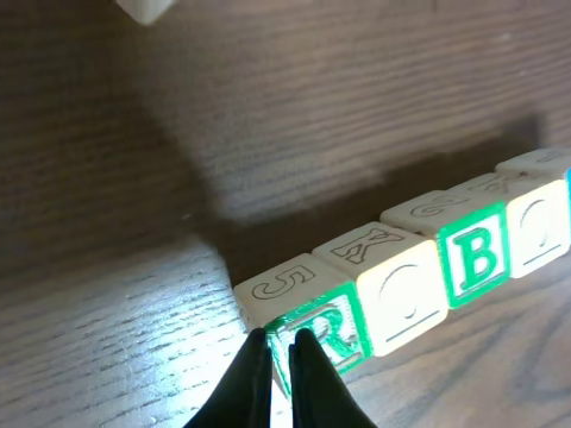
The picture puts the spot at pixel 44,271 at a depth of 10.5 cm.
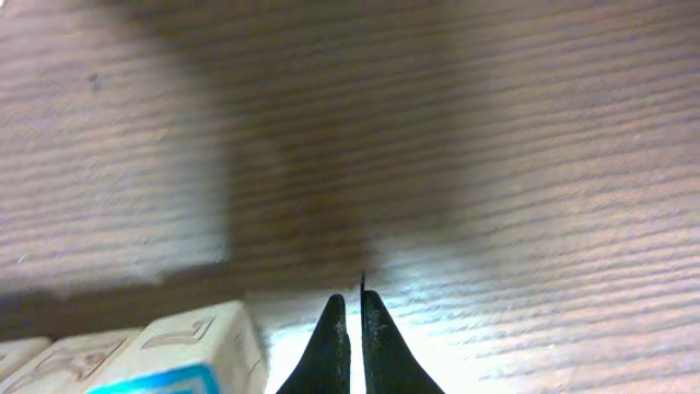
The picture puts the spot at pixel 209,82 at a depth of 9.4 cm.
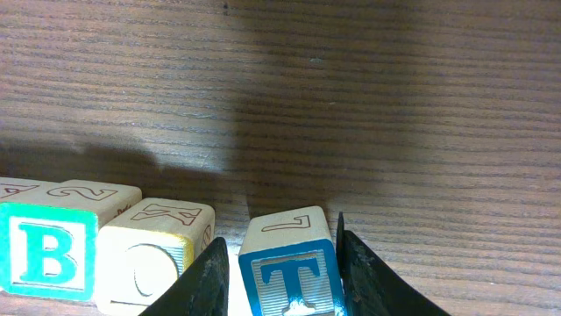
The picture puts the spot at pixel 385,183 at a depth of 11.3 cm.
